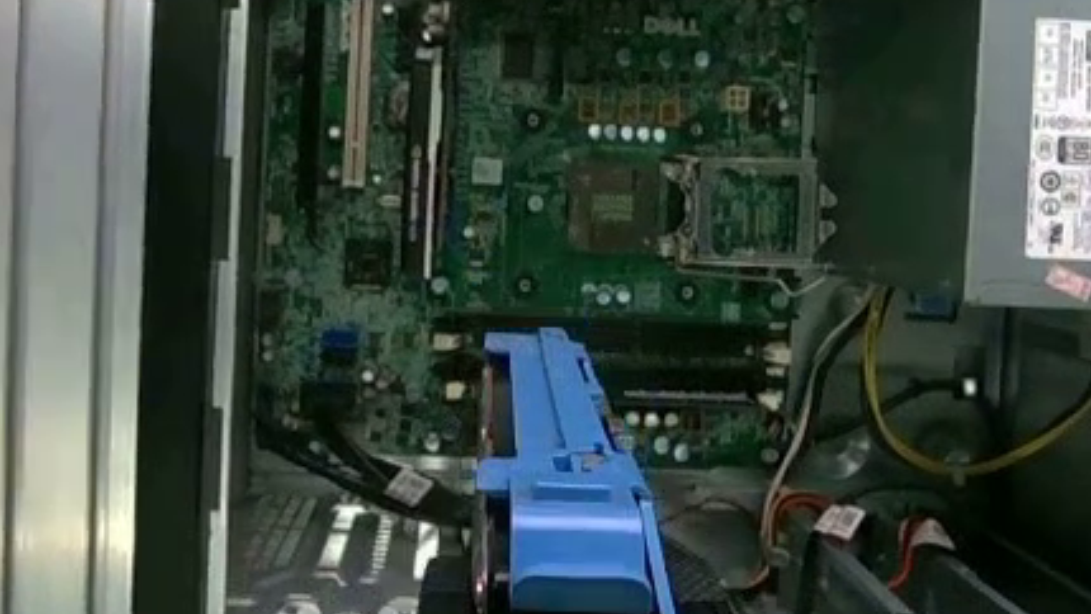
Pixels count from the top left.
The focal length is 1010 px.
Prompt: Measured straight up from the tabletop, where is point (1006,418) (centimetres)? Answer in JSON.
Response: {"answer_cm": 0.0}

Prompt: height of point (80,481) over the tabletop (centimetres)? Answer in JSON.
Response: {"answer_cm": 0.0}

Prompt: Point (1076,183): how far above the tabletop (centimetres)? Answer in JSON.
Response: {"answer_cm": 15.1}

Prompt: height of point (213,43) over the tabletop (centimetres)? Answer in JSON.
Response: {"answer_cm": 17.3}

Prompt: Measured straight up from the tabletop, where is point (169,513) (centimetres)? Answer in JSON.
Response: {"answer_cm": 17.3}

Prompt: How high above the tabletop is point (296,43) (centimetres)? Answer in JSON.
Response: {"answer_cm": 1.8}

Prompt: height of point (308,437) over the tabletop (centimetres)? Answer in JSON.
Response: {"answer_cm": 2.1}

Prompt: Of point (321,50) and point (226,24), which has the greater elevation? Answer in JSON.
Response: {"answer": "point (226,24)"}

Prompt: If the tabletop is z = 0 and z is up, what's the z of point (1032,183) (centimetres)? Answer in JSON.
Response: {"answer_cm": 15.1}

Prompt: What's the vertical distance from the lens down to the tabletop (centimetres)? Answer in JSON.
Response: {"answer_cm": 47.4}

